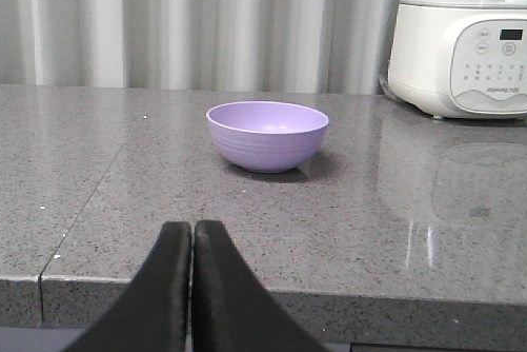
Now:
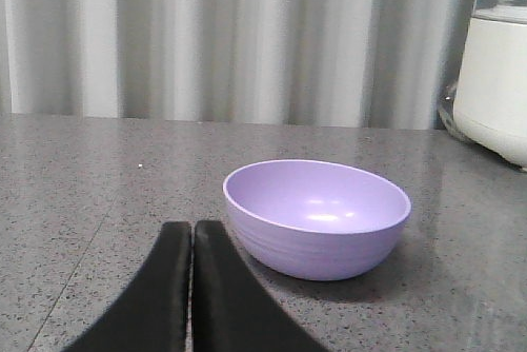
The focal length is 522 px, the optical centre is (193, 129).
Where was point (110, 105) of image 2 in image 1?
[117, 78]
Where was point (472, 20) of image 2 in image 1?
[400, 6]
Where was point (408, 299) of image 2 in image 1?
[326, 180]
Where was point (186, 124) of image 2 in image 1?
[179, 92]
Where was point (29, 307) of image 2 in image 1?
[82, 185]
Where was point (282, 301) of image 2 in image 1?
[244, 182]
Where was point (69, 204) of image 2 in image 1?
[96, 139]
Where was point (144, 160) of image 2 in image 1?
[148, 114]
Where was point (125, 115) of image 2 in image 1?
[130, 85]
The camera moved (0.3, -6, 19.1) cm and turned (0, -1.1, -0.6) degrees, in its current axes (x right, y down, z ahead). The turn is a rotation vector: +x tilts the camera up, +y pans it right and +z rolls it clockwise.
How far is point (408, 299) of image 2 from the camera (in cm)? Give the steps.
Same point in image 1: (326, 180)
Lens distortion: small
Without the rotation = (326, 180) rotated by (0, 1.1, 0.6) degrees = (336, 182)
Disparity in y = 182 − 299 = -117 px
Pixels from centre = 182 − 129 = 53 px
Depth = (focal length × move down − pixels from centre × move ahead) ÷ disparity = (522 × (-6) − 53 × 19.1) ÷ (-117) = (-3132 − 1012.3) ÷ (-117) = -4144.3 ÷ (-117) = 35.4 cm
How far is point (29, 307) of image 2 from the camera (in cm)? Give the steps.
Same point in image 1: (82, 185)
Lens distortion: small
Without the rotation = (82, 185) rotated by (0, 1.1, 0.6) degrees = (92, 184)
Disparity in y = 184 − 307 = -123 px
Pixels from centre = 184 − 129 = 55 px
Depth = (focal length × move down − pixels from centre × move ahead) ÷ disparity = (522 × (-6) − 55 × 19.1) ÷ (-123) = (-3132 − 1050.5) ÷ (-123) = -4182.5 ÷ (-123) = 34.0 cm
